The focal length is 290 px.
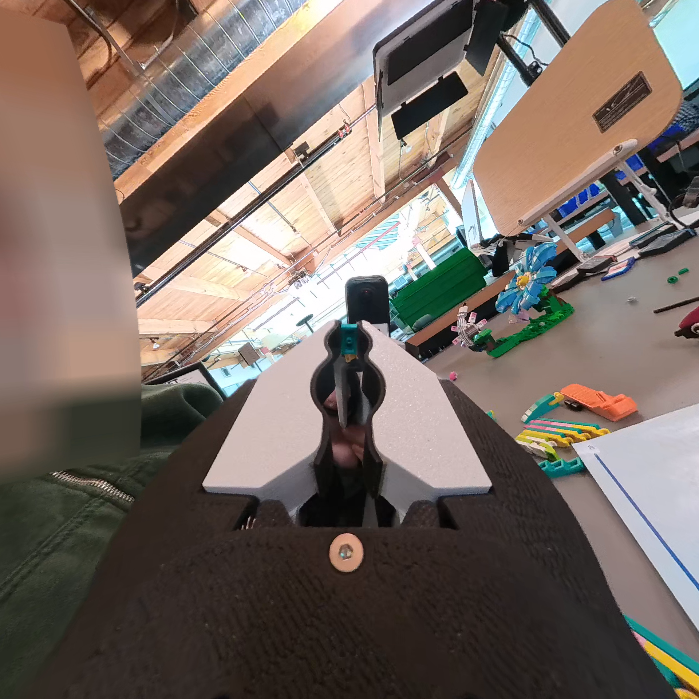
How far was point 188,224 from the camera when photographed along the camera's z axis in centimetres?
237.0

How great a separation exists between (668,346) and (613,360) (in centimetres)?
3.6

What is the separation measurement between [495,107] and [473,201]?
16.178 feet

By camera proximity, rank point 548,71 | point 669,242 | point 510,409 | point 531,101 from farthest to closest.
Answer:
point 531,101 → point 548,71 → point 669,242 → point 510,409

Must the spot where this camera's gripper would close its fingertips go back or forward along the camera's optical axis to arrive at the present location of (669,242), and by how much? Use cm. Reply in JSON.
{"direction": "forward", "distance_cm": 26.7}

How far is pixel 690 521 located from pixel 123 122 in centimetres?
257.0

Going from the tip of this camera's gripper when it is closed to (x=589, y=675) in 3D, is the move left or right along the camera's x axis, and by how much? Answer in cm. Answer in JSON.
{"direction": "right", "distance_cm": 3.2}

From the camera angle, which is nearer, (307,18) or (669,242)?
(669,242)

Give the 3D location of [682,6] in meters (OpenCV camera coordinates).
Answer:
(3.381, -3.477, 2.975)

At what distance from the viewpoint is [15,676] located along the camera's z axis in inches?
4.48

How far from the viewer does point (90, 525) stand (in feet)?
0.569

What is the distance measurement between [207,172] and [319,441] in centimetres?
282.5

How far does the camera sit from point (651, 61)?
0.434m

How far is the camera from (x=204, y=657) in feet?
0.130

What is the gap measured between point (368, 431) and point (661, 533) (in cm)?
14.2

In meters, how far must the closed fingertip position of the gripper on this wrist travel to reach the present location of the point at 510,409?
0.228

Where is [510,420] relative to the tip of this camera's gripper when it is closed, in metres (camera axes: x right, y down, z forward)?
(0.152, 0.080, 0.122)

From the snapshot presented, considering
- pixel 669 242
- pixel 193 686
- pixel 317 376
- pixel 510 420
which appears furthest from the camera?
pixel 669 242

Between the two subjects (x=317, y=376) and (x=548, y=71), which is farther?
(x=548, y=71)

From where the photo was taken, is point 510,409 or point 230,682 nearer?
point 230,682

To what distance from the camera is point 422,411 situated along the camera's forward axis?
8.4 cm

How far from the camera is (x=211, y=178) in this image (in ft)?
7.484

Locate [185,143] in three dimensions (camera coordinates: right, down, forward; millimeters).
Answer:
(-1255, -1575, 2244)

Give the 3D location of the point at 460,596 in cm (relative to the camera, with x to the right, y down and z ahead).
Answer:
(1.7, 3.8, 4.5)

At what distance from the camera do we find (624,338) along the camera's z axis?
0.283 metres

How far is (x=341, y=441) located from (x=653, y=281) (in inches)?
16.95

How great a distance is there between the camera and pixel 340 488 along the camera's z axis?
289 millimetres
